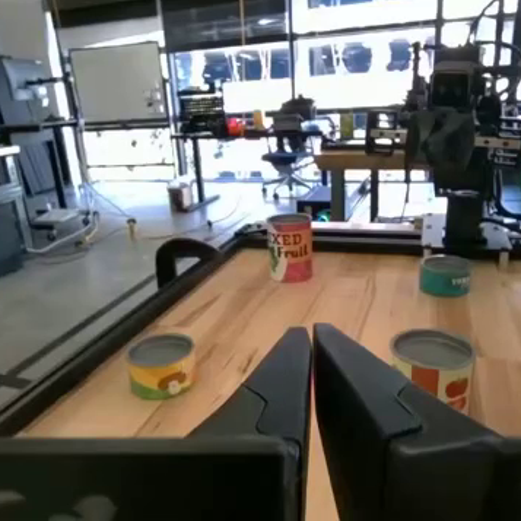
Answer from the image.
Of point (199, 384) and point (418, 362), point (418, 362) is higher.
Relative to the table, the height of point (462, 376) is 5.1 centimeters.
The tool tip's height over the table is 20.5 centimeters.
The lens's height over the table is 26.2 centimeters.
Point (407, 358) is 5.6 centimeters above the table.
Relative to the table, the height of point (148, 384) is 1.6 centimeters.
